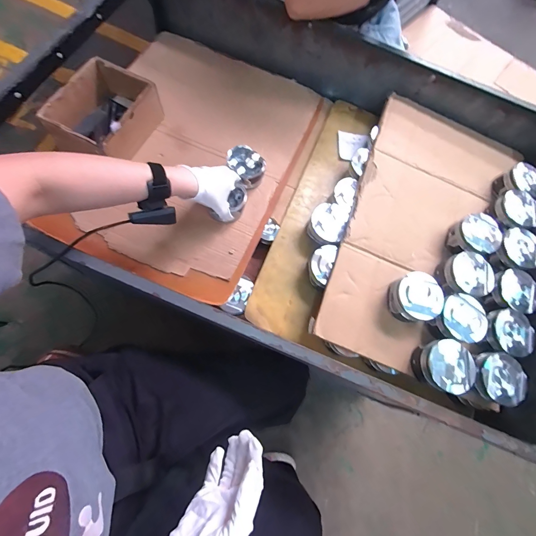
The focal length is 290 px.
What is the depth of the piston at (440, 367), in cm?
50.3
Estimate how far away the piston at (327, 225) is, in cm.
63.2
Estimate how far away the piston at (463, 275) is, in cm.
56.6
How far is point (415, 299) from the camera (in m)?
0.515
